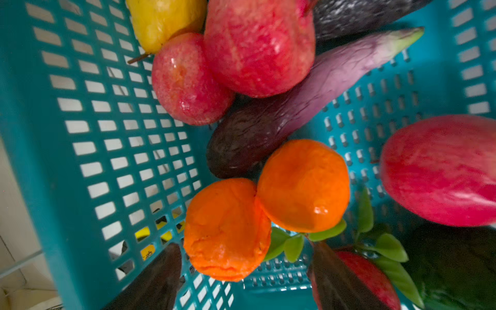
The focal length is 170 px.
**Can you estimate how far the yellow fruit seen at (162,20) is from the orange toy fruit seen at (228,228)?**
13.0 centimetres

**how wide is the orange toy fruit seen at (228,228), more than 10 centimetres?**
No

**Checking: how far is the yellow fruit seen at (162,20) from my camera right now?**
11.2 centimetres

